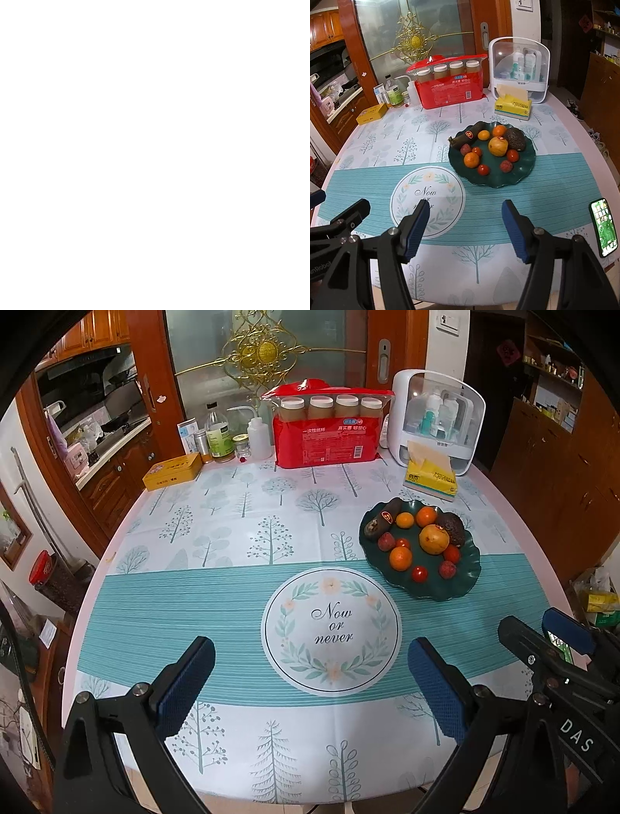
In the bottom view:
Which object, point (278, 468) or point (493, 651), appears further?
point (278, 468)

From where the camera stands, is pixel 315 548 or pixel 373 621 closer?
pixel 373 621

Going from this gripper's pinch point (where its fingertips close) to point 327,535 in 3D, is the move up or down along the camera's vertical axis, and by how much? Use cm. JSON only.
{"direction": "up", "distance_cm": 10.3}

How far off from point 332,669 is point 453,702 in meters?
0.245

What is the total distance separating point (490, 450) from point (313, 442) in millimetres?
2703

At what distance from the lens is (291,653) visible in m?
0.309

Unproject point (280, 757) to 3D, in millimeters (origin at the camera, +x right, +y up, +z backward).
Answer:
(-35, -224, -225)

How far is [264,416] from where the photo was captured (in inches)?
22.53

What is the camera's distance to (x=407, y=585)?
34.1cm

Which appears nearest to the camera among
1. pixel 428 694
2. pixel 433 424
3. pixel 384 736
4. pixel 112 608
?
pixel 428 694

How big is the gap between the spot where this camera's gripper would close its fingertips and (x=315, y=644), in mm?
196

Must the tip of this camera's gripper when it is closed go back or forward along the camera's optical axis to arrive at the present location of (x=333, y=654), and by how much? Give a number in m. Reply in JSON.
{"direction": "forward", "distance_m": 0.176}

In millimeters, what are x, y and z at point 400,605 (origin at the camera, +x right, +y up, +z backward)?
(141, -50, -345)

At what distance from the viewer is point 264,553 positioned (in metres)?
0.415

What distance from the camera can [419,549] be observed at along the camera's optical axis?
15.84 inches

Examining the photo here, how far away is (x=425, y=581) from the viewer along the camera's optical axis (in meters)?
0.357

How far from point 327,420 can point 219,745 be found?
64.6cm

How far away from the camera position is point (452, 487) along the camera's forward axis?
1.540 ft

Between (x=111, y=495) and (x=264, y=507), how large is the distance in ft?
4.435

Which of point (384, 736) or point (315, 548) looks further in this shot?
point (315, 548)

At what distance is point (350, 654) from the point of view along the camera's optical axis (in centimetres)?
30.6

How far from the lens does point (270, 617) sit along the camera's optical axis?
1.122 feet

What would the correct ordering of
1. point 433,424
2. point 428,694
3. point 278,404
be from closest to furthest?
point 428,694 < point 278,404 < point 433,424

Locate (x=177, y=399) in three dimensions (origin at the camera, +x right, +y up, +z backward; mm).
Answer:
(-418, 552, -526)

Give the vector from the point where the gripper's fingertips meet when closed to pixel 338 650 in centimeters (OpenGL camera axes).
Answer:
(4.2, -7.0, -17.9)

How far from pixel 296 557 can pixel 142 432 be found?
1894mm

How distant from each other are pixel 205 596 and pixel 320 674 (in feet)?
0.725
